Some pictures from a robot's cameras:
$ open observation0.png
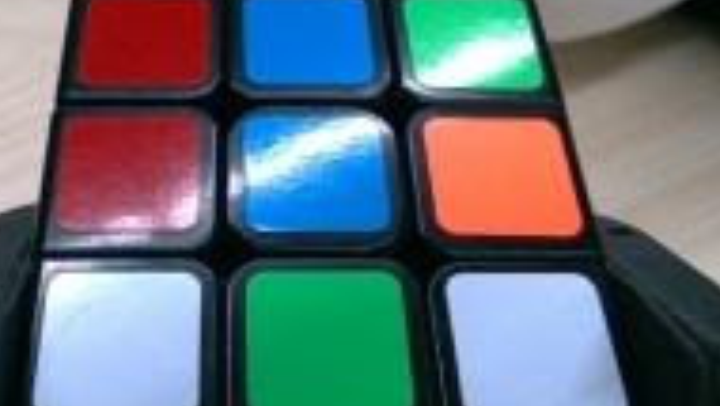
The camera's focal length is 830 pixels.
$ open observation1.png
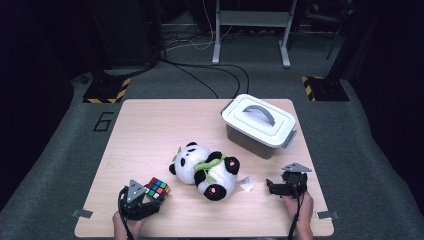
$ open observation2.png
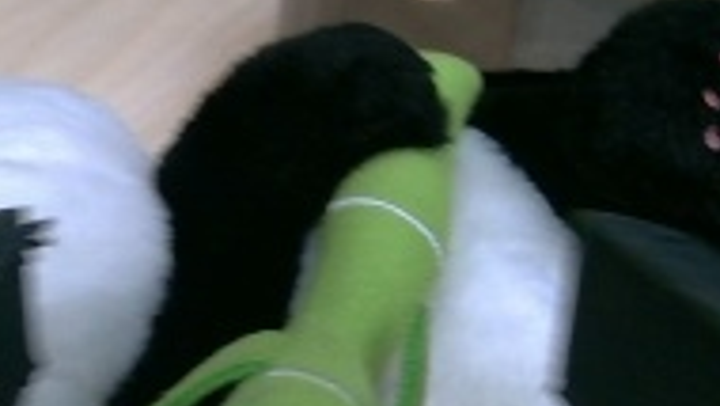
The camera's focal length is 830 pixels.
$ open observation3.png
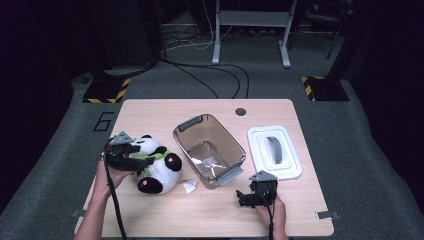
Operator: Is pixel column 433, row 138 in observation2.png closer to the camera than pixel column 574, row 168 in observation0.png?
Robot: Nope
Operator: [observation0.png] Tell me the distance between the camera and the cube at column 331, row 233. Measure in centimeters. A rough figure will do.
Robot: 8 cm
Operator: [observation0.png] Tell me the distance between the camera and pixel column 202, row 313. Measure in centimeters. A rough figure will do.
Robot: 7 cm
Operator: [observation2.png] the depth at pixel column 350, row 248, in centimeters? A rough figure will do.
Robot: 11 cm
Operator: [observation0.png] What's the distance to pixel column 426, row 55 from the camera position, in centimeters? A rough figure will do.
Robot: 9 cm
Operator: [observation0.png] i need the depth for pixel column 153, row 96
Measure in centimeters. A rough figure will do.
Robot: 8 cm
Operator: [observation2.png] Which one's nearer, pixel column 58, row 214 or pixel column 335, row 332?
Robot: Pixel column 335, row 332
